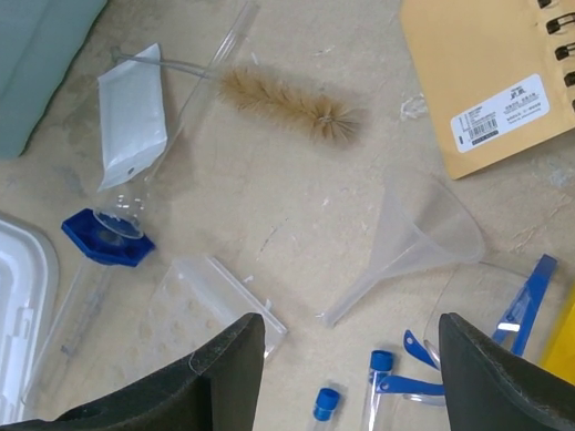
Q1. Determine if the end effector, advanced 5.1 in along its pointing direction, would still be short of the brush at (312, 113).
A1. yes

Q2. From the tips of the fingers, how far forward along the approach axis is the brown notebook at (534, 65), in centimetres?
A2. approximately 13.3 cm

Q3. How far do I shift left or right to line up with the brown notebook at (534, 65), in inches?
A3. right: 3.3 in

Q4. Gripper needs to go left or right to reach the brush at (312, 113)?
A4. left

